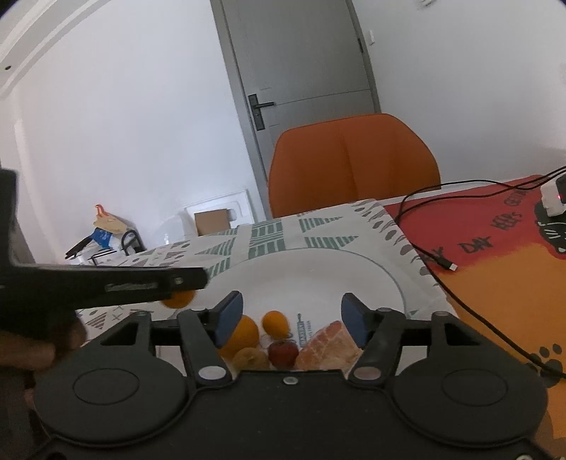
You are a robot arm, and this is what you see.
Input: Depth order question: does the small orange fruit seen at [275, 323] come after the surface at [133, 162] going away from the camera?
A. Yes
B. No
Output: B.
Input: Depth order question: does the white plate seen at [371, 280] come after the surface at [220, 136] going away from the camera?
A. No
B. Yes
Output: A.
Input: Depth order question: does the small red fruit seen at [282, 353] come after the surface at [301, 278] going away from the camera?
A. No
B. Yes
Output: A.
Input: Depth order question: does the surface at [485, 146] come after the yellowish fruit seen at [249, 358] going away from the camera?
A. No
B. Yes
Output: B.
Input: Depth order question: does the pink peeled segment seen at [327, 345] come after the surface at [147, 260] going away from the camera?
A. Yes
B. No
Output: B.
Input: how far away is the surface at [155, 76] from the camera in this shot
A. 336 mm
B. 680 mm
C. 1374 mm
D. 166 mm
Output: C.
